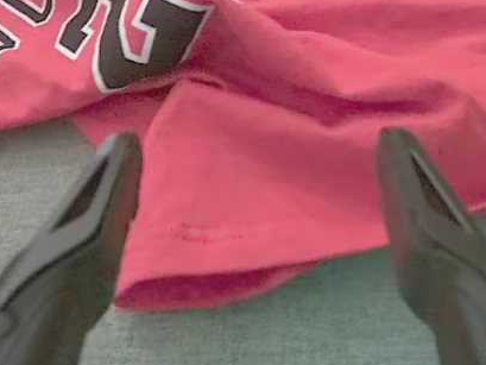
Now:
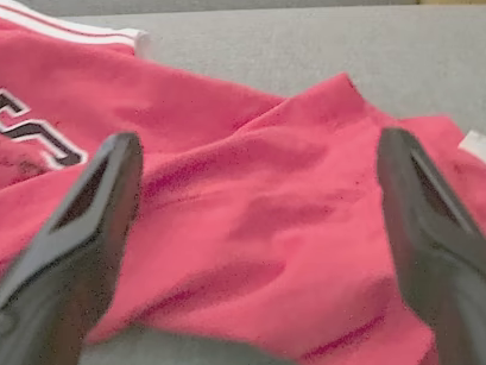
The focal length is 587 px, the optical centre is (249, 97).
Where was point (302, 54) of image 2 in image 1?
out of view
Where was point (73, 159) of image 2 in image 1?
out of view
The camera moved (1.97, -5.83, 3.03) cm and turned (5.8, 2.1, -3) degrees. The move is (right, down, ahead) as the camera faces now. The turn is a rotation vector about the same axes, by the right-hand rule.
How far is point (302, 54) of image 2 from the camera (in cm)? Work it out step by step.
Match in image 1: out of view, so can't triangulate
Depth ~ 36.7 cm
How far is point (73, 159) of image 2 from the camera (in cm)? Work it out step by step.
Match in image 1: out of view, so can't triangulate
Depth ~ 24.7 cm
